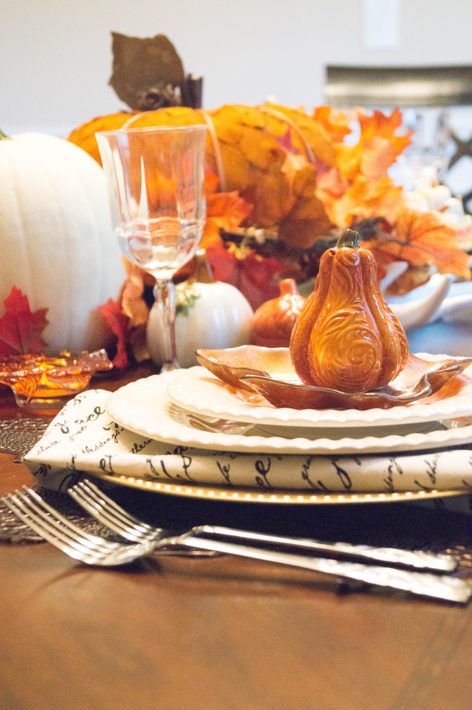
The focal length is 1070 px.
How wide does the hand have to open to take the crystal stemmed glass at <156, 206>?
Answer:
around 6.9 cm
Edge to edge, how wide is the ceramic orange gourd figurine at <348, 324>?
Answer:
around 6.0 cm
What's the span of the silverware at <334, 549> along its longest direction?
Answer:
around 18.5 cm
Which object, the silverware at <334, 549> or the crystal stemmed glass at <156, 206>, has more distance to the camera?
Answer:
the crystal stemmed glass
